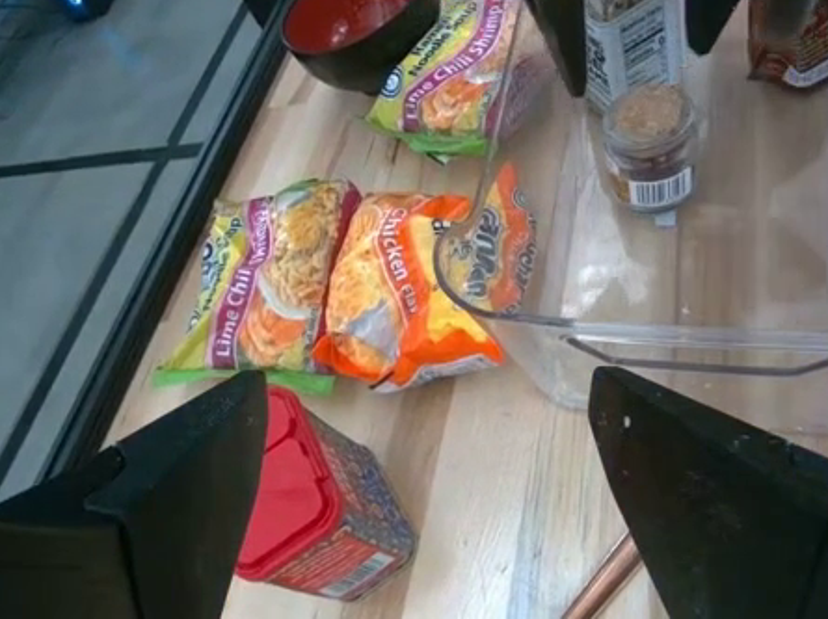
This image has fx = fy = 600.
1. Would moving the gripper left in the camera's view bring it closer to the jar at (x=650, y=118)?
no
2. If the next step is grabbing the jar, which way, right or left in the camera image, should the gripper head?
right
